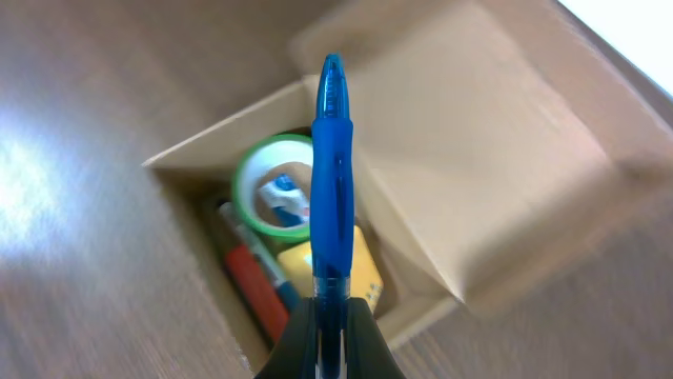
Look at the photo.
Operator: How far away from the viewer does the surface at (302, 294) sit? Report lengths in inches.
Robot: The camera is 11.7 in from the surface at (302, 294).
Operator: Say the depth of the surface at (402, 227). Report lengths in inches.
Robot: 9.5 in.
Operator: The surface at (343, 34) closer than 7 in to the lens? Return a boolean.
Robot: false
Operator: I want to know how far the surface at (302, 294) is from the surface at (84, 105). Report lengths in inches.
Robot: It comes to 11.9 in.
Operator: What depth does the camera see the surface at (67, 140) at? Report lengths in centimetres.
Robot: Maybe 34.6 cm.
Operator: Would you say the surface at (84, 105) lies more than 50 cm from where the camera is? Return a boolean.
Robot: false
